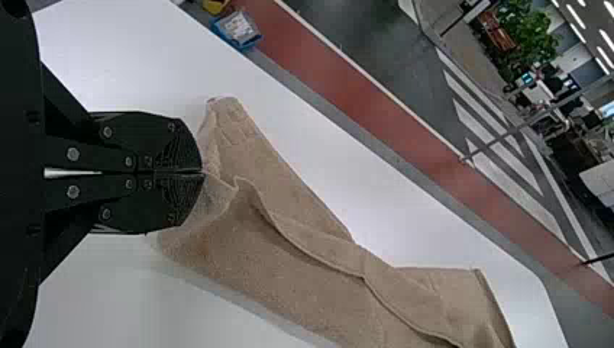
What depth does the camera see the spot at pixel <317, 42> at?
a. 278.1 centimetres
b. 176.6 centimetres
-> a.
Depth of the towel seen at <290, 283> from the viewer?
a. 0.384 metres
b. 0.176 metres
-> a.
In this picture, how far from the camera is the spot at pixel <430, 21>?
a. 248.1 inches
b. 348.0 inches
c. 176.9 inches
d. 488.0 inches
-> a.
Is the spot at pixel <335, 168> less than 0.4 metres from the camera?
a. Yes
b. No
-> b.
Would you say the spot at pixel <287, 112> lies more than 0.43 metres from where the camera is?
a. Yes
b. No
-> a.
